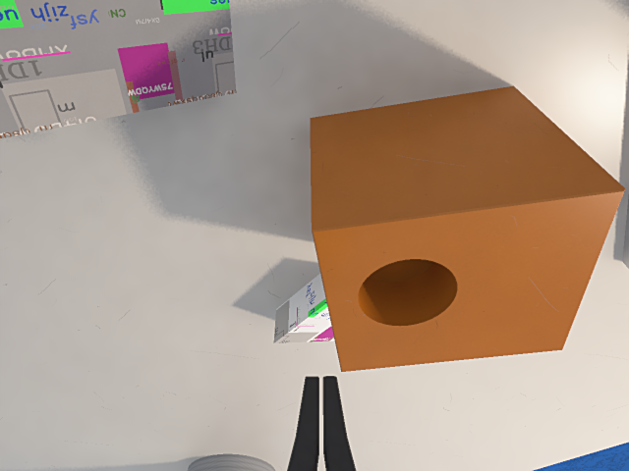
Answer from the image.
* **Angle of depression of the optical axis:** 50°
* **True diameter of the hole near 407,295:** 33mm
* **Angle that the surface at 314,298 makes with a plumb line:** 0°
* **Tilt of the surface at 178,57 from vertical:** 56°
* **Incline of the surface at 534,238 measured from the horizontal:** 0°
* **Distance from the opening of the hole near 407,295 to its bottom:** 22mm
